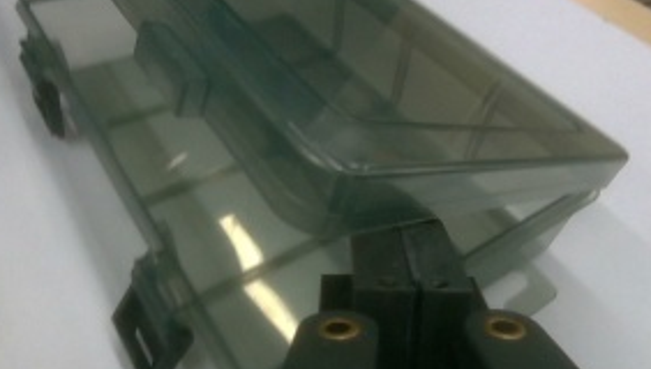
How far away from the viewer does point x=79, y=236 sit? 177 mm.
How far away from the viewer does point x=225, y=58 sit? 103 mm.
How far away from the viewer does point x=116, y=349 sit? 149 mm.
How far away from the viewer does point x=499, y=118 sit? 189 mm.
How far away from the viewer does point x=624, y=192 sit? 212 mm.
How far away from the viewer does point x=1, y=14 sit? 267 mm.
